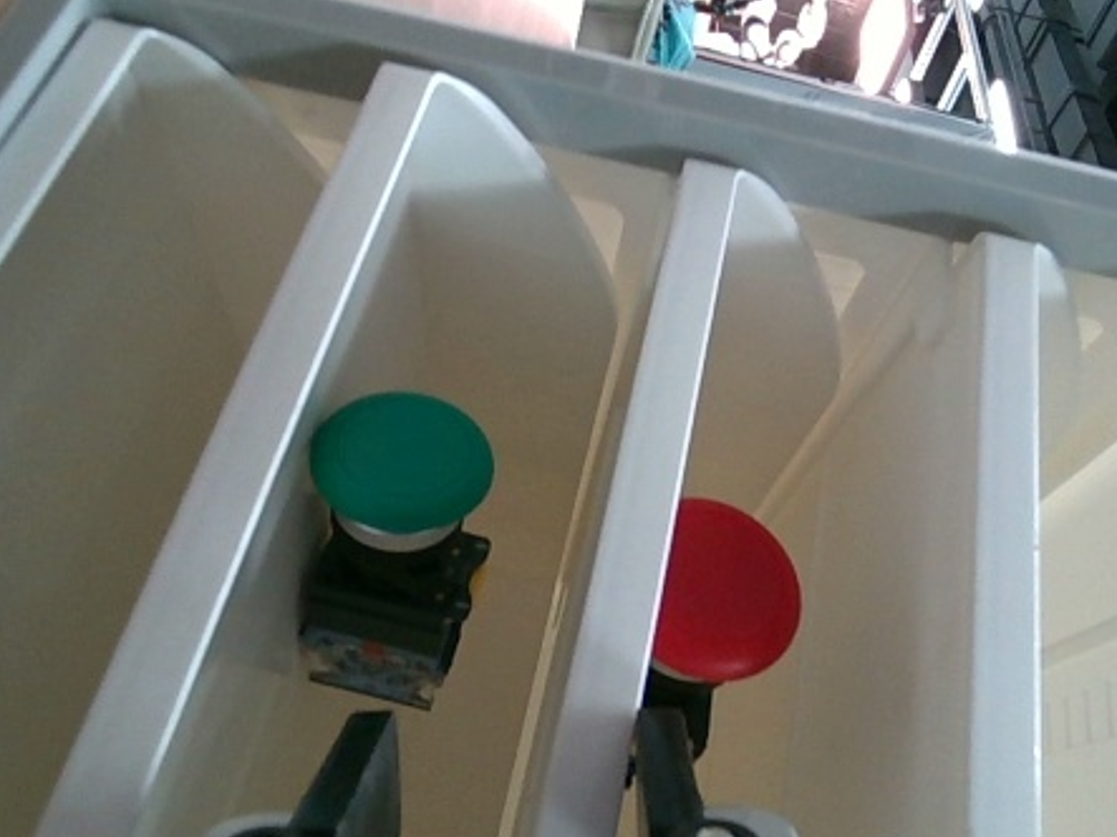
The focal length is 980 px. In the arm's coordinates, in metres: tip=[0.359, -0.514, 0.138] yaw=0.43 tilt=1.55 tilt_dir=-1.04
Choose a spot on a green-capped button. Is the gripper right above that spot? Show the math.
Green-capped button: pixel (402, 462)
Where the gripper would land: (519, 763)
Gap right in the image: about 0.041 m (as if seen from straight overhead; perspective puts the point's pixel left of the landing spot)
Gap up in the image: about -0.041 m (as if seen from straight overhead; perspective puts the point's pixel above the landing spot)
Image right, in the arm's axes = (cos(yaw), sin(yaw)) = (cos(0.43), sin(0.43)) = (0.909, 0.417)
Image up, in the arm's axes = (-sin(yaw), cos(yaw)) = (-0.417, 0.909)
Move = gap right * image right + gap up * image up = 0.041 * (0.909, 0.417) + (-0.041) * (-0.417, 0.909) = (0.054, -0.020) m
Target = tip + move = (0.359, -0.514) + (0.054, -0.020) = (0.413, -0.534) m
Length of the move = sqrt(0.054^2 + (-0.020)^2) = 0.058 m
Lined up (within 0.02 m)? 0.058 >= 0.02, so no
